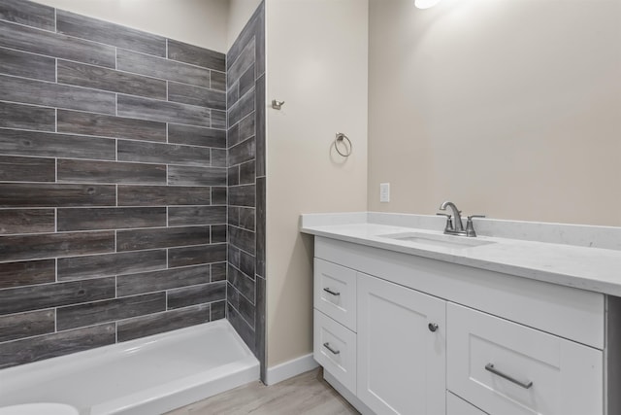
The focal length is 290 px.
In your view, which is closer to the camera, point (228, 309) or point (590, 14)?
point (590, 14)

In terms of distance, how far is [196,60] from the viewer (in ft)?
7.04

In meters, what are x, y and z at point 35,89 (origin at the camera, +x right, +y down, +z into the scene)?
(-1.59, -0.68, 1.66)

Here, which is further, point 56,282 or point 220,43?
point 220,43

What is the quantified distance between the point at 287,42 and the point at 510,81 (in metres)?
1.17

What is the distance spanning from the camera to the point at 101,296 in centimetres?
186

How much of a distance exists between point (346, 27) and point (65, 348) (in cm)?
270

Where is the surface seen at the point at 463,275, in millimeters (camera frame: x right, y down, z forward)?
(484, 215, 913)

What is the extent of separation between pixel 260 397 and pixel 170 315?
0.95m

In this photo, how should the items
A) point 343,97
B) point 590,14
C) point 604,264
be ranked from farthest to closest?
1. point 343,97
2. point 590,14
3. point 604,264

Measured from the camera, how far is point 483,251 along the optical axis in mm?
984

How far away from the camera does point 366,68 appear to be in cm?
201

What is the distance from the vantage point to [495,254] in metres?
0.93

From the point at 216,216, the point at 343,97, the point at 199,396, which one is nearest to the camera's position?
the point at 199,396

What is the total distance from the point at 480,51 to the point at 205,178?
6.20ft

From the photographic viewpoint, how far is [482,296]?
86 centimetres

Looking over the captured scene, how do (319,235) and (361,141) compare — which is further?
(361,141)

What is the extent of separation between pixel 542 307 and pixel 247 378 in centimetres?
150

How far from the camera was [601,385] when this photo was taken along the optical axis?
65 cm

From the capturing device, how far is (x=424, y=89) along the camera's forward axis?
5.43ft

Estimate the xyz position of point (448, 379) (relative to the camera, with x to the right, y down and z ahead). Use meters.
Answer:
(0.46, 0.57, 0.95)

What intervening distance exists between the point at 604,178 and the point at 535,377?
79 centimetres

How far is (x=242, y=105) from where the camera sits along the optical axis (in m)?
1.94
